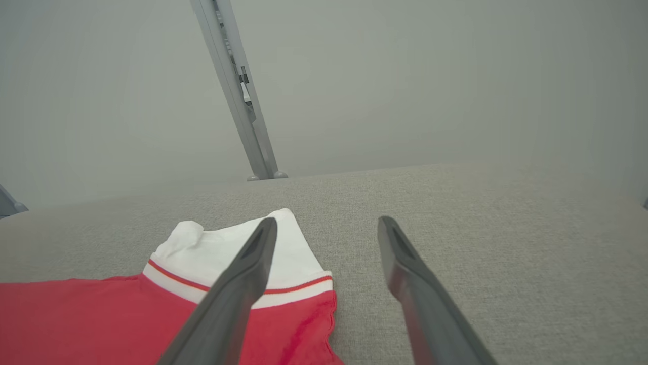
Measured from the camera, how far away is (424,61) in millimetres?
481

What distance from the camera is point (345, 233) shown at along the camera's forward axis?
230mm

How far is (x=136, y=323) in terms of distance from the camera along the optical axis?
0.174 metres

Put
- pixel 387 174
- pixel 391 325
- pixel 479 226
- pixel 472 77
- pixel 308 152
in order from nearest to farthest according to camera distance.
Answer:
pixel 391 325 → pixel 479 226 → pixel 387 174 → pixel 472 77 → pixel 308 152

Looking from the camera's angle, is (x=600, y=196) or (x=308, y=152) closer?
(x=600, y=196)

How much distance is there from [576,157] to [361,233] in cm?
62.4

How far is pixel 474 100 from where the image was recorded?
1.663ft

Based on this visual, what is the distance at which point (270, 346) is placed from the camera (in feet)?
0.476

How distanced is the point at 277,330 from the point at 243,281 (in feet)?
0.310

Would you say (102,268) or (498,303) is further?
(102,268)

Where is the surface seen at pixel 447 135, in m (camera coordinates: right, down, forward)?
(0.274, -0.151, 0.556)

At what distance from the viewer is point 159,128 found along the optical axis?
0.623 m

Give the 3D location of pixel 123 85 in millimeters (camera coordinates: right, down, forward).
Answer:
(-470, -274, 569)

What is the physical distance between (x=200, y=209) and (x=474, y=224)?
0.299m

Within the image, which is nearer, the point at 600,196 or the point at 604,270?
the point at 604,270

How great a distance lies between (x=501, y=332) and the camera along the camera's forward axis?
145mm

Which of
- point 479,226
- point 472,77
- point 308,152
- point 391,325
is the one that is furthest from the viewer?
point 308,152

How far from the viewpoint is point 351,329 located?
156mm

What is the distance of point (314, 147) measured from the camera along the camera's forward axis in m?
0.617

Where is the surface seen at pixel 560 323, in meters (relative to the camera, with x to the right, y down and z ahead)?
(0.142, 0.072, 0.144)

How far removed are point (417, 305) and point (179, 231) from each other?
0.734 feet

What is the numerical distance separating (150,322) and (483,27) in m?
0.627

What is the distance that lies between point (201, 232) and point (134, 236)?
0.100m
